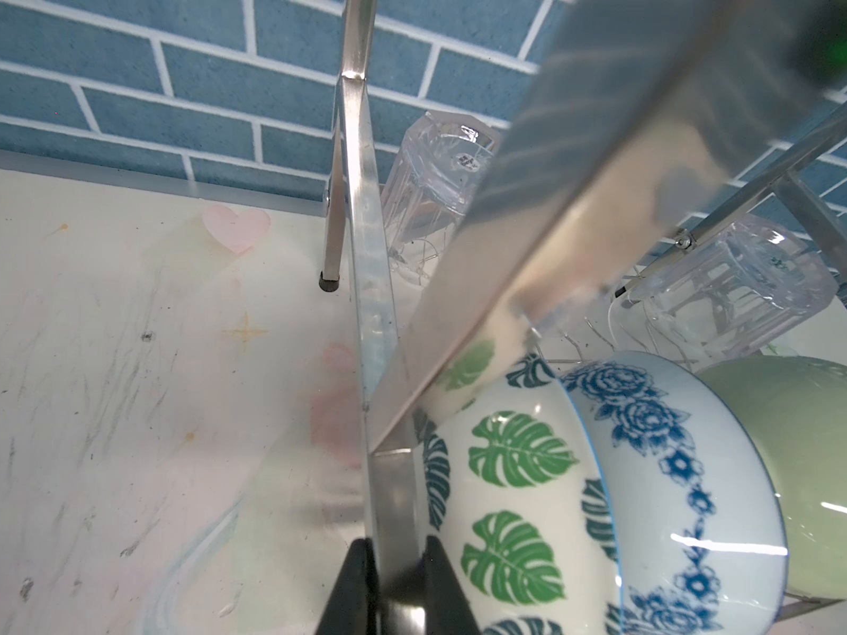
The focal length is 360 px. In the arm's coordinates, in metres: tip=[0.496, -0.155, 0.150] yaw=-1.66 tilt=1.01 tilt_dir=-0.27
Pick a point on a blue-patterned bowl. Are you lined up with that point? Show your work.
Blue-patterned bowl: pixel (694, 506)
Going straight down, the gripper lands at: (390, 553)
Gap right in the picture: about 0.096 m
Gap up in the picture: about 0.013 m
Picture right, in the arm's axes = (cos(yaw), sin(yaw)) = (cos(-1.66), sin(-1.66)) = (-0.089, -0.996)
Picture up, in the arm's axes = (-sin(yaw), cos(yaw)) = (0.996, -0.089)
Move = gap right * picture right + gap up * picture up = 0.096 * (-0.089, -0.996) + 0.013 * (0.996, -0.089) = (0.004, -0.097) m
Goal = tip + move = (0.496, -0.155) + (0.004, -0.097) = (0.500, -0.252) m
Length of the move = sqrt(0.004^2 + (-0.097)^2) = 0.097 m
Lined up (within 0.02 m)? 0.097 >= 0.02, so no
